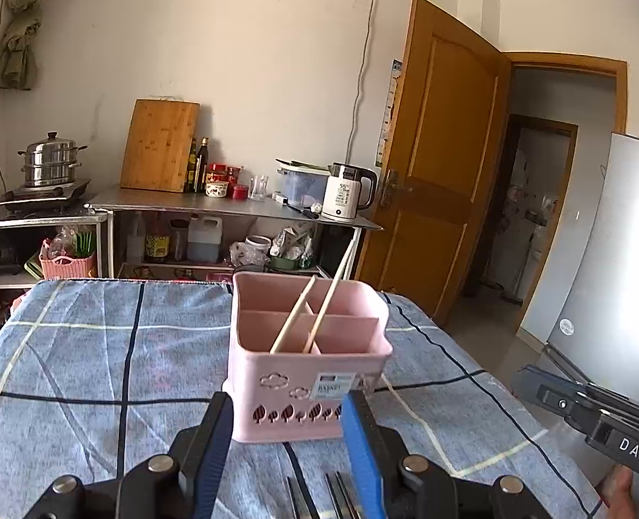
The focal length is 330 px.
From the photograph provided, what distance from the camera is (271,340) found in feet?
0.980

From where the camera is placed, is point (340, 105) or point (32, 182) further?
point (340, 105)

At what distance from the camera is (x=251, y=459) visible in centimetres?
25.9

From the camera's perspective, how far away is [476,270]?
126.30 inches

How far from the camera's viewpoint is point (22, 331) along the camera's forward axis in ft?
1.043

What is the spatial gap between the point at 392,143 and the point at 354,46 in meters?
0.660

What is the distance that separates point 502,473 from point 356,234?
1197 mm

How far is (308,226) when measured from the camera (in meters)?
1.643

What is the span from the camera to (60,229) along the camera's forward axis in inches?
39.88

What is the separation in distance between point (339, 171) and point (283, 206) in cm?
30.7

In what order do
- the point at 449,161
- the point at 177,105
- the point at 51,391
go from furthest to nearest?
the point at 449,161
the point at 177,105
the point at 51,391

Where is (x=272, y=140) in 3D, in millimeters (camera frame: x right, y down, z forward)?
(-222, -607, 1591)

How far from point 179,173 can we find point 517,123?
314.2cm

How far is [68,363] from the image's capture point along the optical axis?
0.989 feet

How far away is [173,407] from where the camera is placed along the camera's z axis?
29.5cm

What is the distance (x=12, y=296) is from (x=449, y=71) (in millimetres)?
2288

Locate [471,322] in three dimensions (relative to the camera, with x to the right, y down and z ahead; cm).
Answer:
(132.2, 49.2, 262.9)

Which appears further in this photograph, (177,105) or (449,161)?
(449,161)

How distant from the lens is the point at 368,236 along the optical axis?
1.590 m

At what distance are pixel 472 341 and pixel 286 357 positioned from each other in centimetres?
239.6

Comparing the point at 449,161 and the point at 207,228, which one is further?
the point at 449,161

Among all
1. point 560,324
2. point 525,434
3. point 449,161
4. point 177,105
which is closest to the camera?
point 525,434

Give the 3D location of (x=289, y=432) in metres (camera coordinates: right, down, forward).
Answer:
(-0.027, 0.170, 0.297)
